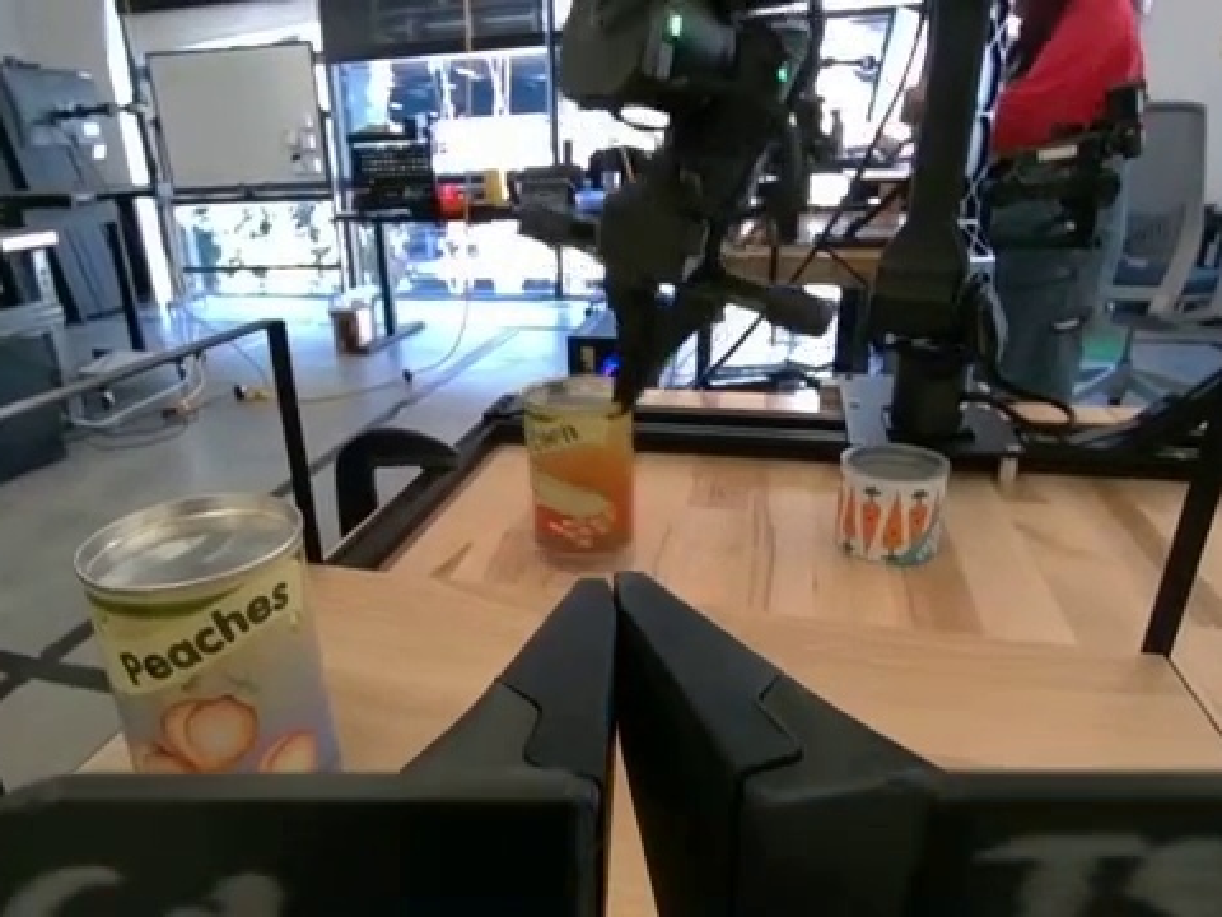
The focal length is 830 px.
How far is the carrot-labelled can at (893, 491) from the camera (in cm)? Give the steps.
Real size ~ 7.7 cm
Opposite edges: (888, 561), (897, 444)
Size in pixels = sqrt((897 - 888)**2 + (561 - 444)**2) = 117 px
Distance = focal length * real size / size in pixels = 830 * 7.7 / 117 = 54.6 cm
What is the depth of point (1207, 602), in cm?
45.6
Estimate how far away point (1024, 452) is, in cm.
63.0
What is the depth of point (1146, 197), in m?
2.614
